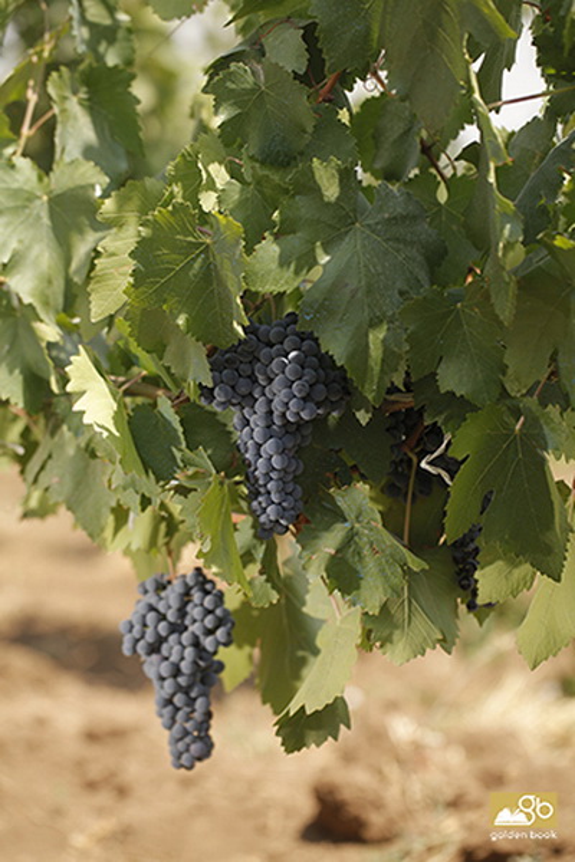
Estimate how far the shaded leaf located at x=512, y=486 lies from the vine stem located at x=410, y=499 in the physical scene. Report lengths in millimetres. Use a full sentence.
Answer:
The vector from the vine stem located at x=410, y=499 to the shaded leaf located at x=512, y=486 has a length of 163 millimetres.
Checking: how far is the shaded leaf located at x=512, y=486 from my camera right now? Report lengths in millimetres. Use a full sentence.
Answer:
Measured from the camera, the shaded leaf located at x=512, y=486 is 1093 millimetres away.
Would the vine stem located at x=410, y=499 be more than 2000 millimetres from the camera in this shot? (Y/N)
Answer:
N
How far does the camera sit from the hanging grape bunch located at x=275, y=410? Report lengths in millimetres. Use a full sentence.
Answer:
The camera is separated from the hanging grape bunch located at x=275, y=410 by 1121 millimetres.
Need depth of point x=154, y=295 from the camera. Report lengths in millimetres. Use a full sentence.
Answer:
Along the camera's viewing axis, point x=154, y=295 is 1116 millimetres out.
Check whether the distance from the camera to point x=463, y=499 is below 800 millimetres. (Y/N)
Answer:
N
